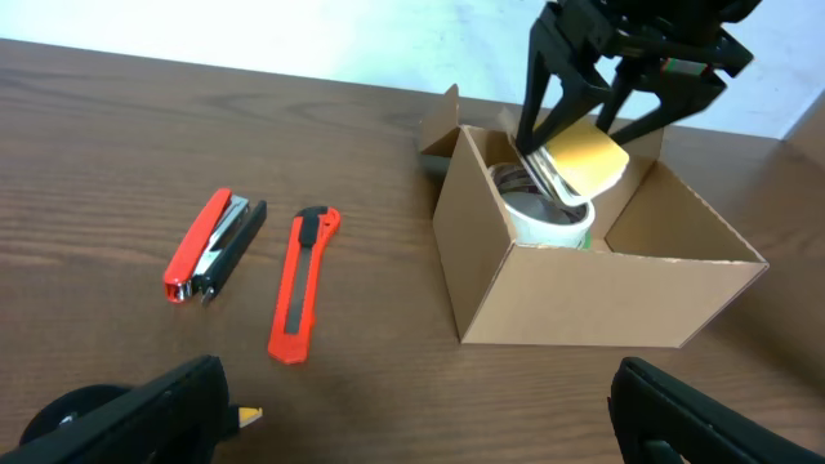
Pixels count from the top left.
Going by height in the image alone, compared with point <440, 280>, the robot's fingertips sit lower.
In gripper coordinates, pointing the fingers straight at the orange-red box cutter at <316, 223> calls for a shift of 8.0 centimeters to the left and 7.0 centimeters down.
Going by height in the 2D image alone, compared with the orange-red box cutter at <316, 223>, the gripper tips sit lower.
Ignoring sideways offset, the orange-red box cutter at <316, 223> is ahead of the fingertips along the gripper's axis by 23.6 centimeters.
